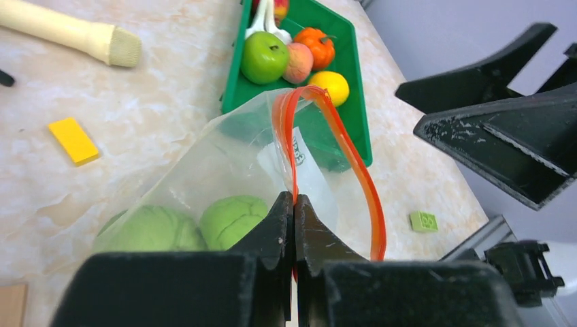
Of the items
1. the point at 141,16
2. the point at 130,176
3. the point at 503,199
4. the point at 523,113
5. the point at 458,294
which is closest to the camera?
the point at 458,294

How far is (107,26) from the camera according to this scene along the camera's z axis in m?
0.346

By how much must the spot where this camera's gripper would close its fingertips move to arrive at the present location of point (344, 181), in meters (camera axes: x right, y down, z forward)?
(0.087, 0.011, 0.352)

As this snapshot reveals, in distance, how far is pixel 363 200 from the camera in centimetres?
50.4

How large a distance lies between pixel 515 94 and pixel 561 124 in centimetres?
9.8

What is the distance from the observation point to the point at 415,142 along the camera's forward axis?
679 mm

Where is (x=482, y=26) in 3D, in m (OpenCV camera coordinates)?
(0.449, -0.325, 0.688)

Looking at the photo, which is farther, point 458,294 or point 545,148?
point 545,148

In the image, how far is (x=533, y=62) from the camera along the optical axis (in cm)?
62.5

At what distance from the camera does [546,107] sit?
0.506 feet

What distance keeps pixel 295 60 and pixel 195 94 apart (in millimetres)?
174

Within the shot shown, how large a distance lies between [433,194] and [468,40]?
1.320 ft

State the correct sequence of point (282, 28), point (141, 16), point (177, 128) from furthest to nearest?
point (282, 28) → point (141, 16) → point (177, 128)

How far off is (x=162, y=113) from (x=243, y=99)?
0.424ft

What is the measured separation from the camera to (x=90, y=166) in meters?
0.314

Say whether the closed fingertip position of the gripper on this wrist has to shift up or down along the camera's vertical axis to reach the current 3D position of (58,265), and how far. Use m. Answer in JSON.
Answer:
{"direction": "down", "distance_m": 0.074}

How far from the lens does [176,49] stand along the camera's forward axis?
444 mm

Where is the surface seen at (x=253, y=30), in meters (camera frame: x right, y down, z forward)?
(-0.071, -0.234, 0.518)

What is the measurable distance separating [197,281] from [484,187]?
87.6 centimetres

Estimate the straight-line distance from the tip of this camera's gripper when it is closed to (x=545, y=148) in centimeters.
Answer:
14.4

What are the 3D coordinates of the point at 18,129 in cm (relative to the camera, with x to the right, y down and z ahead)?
(-27.9, -3.4, 29.5)

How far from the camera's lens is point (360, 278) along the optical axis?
0.032m

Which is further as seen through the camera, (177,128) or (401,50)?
(401,50)

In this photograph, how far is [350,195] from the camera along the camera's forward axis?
0.494 meters

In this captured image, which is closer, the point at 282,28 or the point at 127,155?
the point at 127,155

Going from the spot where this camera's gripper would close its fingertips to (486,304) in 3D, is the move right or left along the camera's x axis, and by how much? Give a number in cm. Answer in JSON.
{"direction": "right", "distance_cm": 2.0}

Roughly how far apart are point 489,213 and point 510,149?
71.1cm
